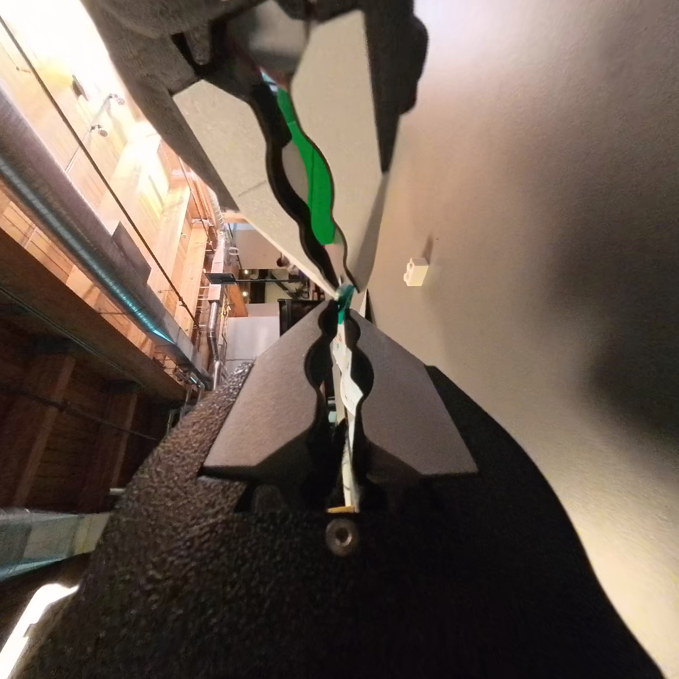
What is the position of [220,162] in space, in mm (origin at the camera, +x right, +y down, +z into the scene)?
(-45, -67, 107)

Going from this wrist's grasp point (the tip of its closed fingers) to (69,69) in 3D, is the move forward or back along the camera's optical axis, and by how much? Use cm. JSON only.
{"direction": "forward", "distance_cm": 283.9}

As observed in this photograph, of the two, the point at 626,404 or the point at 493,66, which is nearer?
the point at 626,404

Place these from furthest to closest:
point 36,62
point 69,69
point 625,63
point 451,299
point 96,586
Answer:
1. point 69,69
2. point 36,62
3. point 451,299
4. point 625,63
5. point 96,586

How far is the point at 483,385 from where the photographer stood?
0.129 meters

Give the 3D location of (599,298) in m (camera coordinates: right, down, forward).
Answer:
(0.071, -0.011, 0.078)

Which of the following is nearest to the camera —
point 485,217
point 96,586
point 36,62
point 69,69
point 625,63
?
point 96,586

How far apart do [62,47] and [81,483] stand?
15.723 feet

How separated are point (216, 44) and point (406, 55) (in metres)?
0.057

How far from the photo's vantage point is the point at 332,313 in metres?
0.127

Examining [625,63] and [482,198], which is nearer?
[625,63]

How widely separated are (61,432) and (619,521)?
4425 millimetres

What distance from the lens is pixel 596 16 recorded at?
7.6 cm

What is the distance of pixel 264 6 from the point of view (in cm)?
8.7

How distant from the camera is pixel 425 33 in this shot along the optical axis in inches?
3.72

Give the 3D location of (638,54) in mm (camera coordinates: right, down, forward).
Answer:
(70, -67, 67)

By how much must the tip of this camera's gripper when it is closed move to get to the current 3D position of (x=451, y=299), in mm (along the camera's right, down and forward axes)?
(60, -6, 1)

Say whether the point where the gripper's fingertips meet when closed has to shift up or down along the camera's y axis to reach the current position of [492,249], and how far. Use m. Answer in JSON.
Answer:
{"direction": "up", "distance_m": 0.022}

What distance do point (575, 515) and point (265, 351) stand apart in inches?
4.37

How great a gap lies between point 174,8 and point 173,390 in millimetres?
5311

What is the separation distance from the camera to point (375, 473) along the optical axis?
7.2cm

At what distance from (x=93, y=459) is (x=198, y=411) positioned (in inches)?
186.52

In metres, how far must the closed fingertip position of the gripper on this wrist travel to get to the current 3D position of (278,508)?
0.108

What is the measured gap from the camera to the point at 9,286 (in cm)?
220.3

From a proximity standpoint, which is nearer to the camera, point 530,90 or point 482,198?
point 530,90

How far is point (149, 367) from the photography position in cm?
385.4
